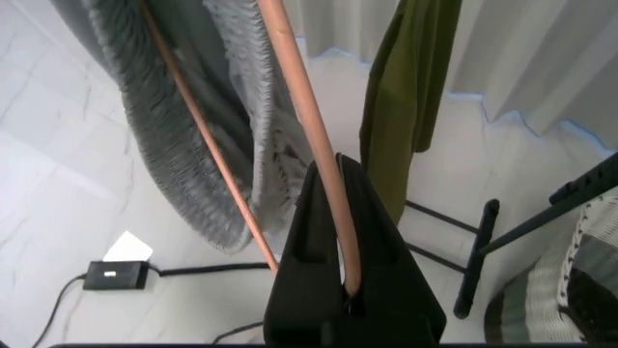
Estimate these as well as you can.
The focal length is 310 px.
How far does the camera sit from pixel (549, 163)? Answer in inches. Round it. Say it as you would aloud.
forty-five inches
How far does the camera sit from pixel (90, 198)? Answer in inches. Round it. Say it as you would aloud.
fifty inches
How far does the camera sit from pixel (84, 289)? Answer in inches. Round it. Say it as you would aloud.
forty-three inches
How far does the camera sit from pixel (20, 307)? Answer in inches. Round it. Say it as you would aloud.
forty-three inches
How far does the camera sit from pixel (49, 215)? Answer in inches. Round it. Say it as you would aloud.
forty-nine inches
